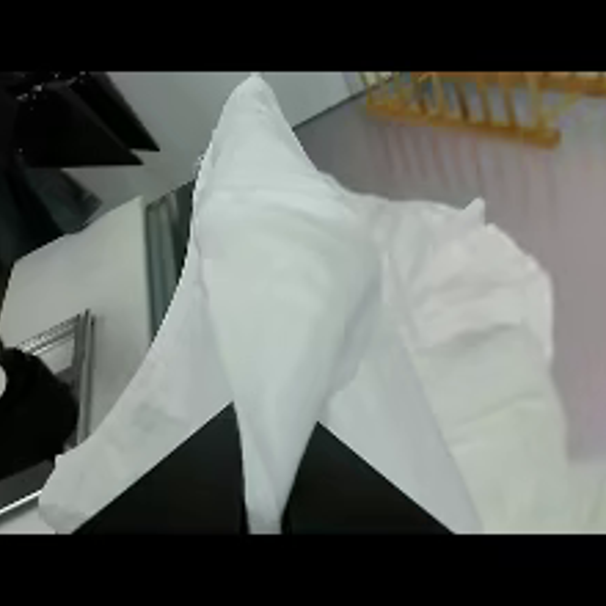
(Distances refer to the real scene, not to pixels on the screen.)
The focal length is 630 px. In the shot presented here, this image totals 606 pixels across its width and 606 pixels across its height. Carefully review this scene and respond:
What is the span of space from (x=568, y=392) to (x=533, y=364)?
3.8cm

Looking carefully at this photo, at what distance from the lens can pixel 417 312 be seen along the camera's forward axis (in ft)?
2.042

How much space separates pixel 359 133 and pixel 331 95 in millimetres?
143

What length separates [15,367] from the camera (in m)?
0.631

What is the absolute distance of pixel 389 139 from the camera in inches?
36.64

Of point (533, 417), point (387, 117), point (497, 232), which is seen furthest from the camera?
point (387, 117)

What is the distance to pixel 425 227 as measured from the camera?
2.365ft

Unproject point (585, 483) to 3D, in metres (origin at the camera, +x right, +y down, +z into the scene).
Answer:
(0.189, 0.122, 0.434)

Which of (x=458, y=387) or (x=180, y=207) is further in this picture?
(x=180, y=207)

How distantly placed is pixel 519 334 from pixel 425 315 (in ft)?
0.306

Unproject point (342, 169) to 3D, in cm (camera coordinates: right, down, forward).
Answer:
(5.6, -19.0, 92.0)

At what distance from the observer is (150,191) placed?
3.766ft

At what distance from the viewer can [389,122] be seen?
97.3 centimetres

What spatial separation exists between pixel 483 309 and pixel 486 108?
385 mm

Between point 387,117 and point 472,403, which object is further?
point 387,117

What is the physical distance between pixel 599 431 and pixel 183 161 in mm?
857

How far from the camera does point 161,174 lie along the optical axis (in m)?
1.134

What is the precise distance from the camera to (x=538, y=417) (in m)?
0.484

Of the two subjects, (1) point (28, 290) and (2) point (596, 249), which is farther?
(1) point (28, 290)

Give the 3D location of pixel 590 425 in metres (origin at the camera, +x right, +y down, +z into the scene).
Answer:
(0.207, 0.089, 0.468)

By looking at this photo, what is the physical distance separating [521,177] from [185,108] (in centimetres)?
59.0

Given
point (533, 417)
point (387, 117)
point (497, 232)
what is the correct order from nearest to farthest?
point (533, 417), point (497, 232), point (387, 117)

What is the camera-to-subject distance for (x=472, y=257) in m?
0.657
